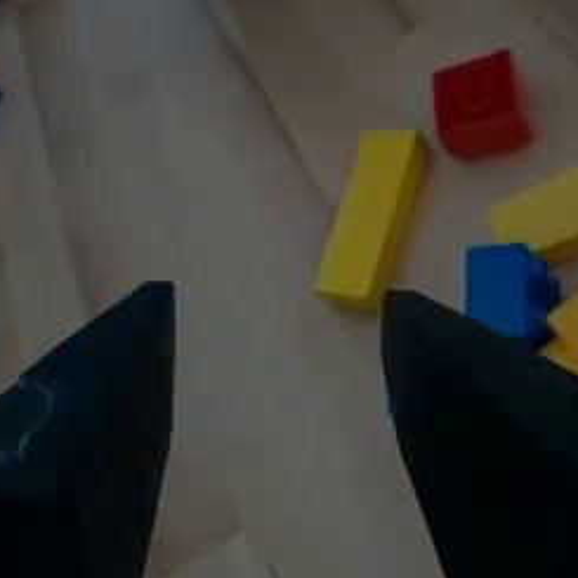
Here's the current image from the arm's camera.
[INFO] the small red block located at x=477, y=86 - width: 1.3 inches
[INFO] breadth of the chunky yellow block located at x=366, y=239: 1.1 inches
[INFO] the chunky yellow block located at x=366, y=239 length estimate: 3.0 inches
